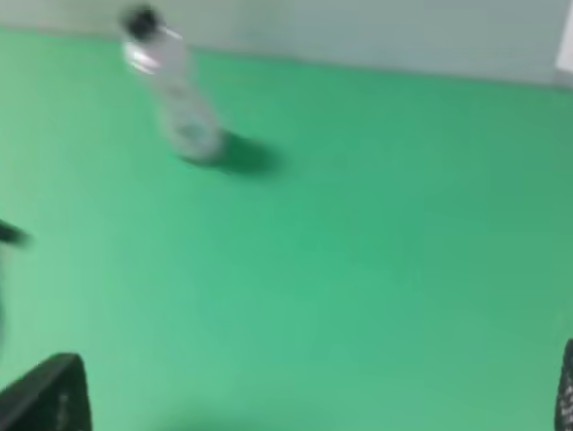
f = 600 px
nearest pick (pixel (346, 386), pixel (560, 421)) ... Pixel (560, 421).
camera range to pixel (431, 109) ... 21.5 inches.
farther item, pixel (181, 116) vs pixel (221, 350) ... Pixel (181, 116).
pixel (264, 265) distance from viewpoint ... 19.1 inches.
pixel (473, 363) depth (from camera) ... 15.8 inches.
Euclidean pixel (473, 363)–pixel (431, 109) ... 9.5 inches.
